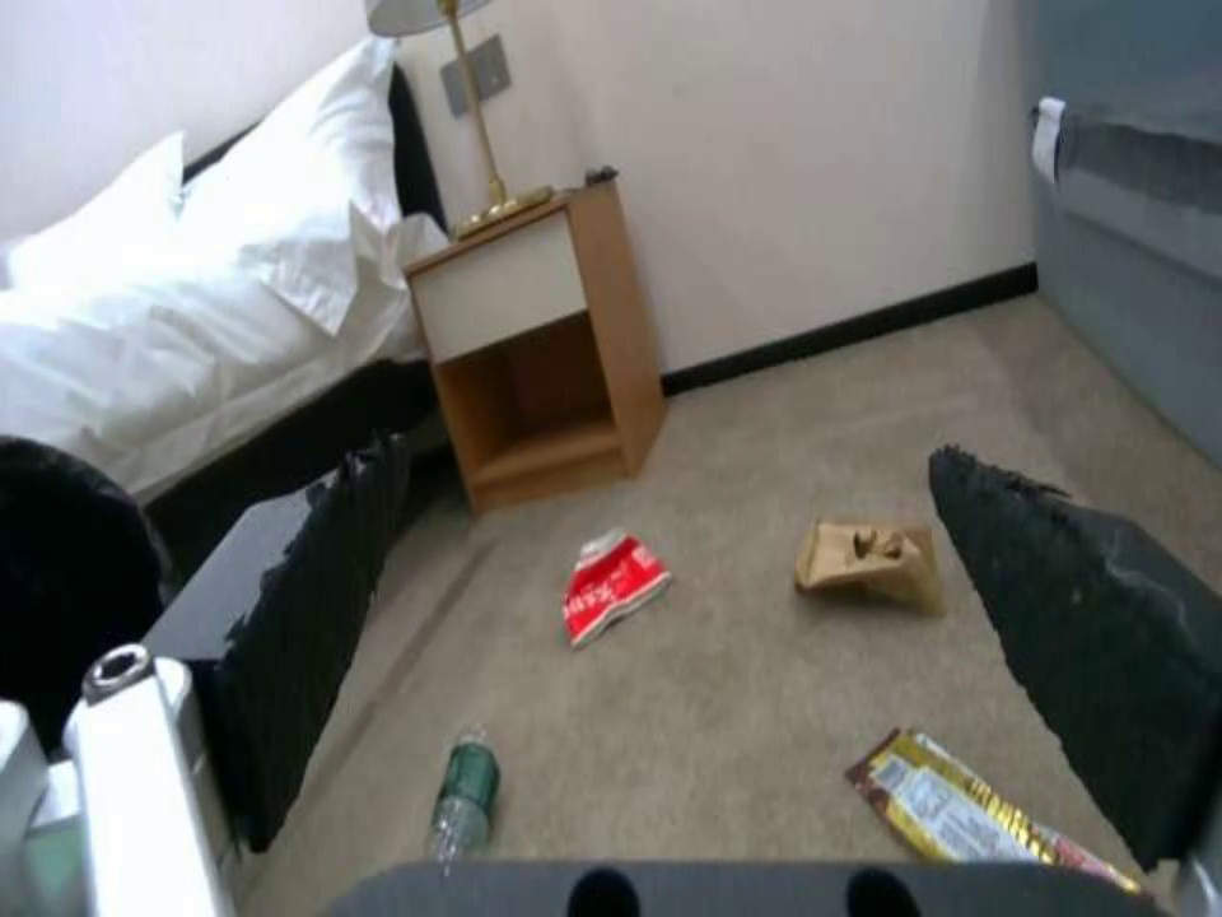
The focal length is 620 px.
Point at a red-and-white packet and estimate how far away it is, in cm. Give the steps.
Position in the image: (618, 577)
Opposite edges: (564, 608), (649, 552)
Size in pixels = √((649 − 564)² + (608 − 552)²) = 102 px
True size ≈ 14.5 cm
Distance = focal length × true size / size in pixels = 620 × 14.5 / 102 = 88.1 cm
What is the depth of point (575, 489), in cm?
132.9
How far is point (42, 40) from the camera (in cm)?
182.0
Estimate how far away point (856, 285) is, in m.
1.408
